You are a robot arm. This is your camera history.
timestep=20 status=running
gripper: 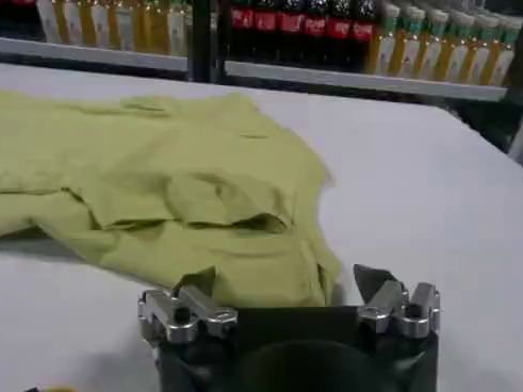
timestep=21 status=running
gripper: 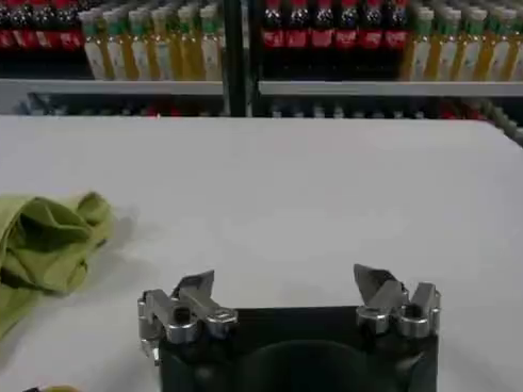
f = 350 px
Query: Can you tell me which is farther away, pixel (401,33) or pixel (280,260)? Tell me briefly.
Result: Pixel (401,33) is the more distant one.
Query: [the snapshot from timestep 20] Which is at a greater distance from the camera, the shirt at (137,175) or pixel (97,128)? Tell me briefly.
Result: pixel (97,128)
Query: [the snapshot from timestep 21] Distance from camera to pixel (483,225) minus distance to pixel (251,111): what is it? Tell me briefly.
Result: Roughly -716mm.
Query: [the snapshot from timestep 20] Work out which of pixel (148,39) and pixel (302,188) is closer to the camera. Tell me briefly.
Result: Pixel (302,188), it seems.
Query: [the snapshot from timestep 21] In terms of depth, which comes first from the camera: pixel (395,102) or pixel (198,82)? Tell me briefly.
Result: Pixel (198,82), I think.
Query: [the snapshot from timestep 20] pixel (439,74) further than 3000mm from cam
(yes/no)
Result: No
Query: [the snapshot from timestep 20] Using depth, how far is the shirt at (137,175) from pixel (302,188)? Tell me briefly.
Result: Roughly 152mm in a straight line.
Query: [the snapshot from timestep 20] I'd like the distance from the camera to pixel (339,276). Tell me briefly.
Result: Around 242mm.
